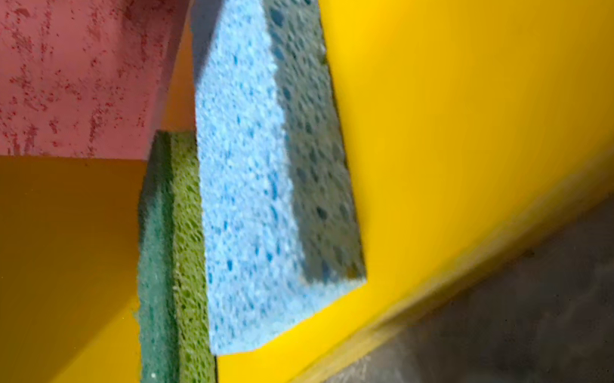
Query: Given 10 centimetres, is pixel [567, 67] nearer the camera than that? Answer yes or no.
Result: Yes.
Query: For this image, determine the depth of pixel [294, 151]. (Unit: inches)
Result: Looks like 4.0 inches.
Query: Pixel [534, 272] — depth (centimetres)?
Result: The depth is 7.8 centimetres.
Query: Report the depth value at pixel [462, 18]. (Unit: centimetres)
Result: Close to 7.4 centimetres.
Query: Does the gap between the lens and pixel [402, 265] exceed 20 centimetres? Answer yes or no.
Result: No.
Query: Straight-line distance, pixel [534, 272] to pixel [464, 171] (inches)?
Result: Best guess: 0.7 inches.
